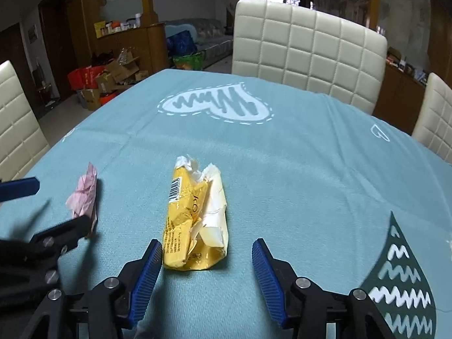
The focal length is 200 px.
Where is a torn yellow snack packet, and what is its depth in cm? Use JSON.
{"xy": [195, 230], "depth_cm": 12.1}
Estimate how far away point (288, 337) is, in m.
0.093
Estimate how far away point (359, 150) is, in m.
0.205
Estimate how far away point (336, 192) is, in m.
0.163
